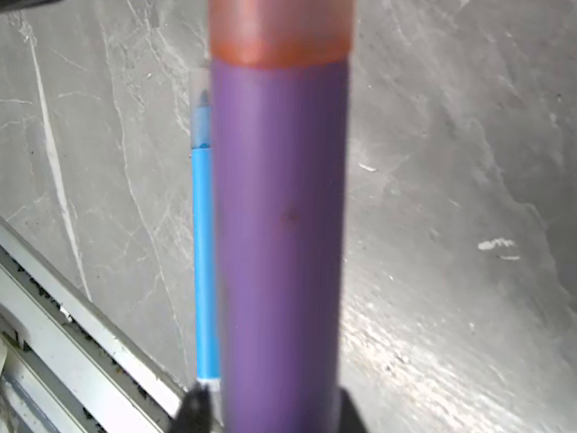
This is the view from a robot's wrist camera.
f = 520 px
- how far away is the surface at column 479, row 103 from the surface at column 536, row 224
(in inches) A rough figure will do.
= 2
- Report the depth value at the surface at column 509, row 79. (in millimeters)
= 194
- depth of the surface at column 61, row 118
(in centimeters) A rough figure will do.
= 29
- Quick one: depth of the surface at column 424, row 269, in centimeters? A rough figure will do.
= 21
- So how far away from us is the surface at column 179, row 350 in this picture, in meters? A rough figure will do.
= 0.26
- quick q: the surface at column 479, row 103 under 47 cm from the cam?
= Yep.
